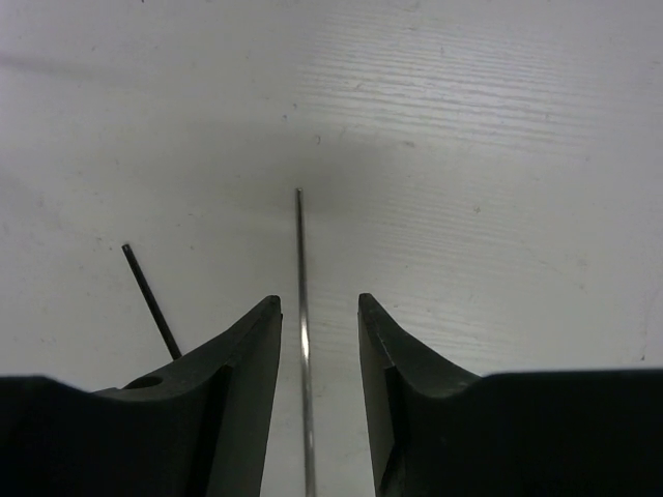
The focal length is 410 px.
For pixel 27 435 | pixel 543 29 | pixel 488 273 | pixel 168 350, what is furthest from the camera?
pixel 168 350

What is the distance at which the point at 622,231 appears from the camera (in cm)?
20.0

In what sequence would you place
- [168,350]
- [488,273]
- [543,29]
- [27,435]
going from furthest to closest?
[168,350]
[488,273]
[543,29]
[27,435]

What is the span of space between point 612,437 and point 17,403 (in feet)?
0.153

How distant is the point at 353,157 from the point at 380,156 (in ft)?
0.043

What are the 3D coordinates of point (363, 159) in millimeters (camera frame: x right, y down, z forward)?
(14, -44, 198)

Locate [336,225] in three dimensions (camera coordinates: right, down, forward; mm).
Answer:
(1, -13, 208)

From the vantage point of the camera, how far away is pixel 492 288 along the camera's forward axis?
0.212 meters

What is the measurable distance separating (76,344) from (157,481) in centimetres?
22.5

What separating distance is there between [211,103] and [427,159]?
4.20 inches

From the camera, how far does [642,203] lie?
0.196 m

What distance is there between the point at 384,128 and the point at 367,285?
7.9 cm

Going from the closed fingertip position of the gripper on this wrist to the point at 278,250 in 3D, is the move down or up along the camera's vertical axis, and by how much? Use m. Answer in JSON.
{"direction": "up", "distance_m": 0.020}

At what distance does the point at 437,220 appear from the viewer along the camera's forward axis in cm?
20.4

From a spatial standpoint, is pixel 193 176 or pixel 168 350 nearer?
pixel 193 176

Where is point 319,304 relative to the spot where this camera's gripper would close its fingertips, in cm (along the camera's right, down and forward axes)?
(-0.2, 1.0, 7.1)

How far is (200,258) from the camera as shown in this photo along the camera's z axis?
217 millimetres

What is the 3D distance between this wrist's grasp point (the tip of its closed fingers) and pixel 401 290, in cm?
7.8

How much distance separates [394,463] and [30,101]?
0.235 m

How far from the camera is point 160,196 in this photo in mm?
209

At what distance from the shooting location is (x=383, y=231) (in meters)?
0.207

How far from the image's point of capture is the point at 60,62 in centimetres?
19.4

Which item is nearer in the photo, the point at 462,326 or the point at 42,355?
the point at 462,326

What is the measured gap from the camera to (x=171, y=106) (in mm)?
197

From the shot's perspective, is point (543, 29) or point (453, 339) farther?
point (453, 339)

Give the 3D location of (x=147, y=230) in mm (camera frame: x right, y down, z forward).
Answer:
(-98, -11, 215)

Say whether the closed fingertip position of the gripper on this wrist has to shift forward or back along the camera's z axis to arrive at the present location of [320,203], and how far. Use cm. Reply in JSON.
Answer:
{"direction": "forward", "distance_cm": 5.6}
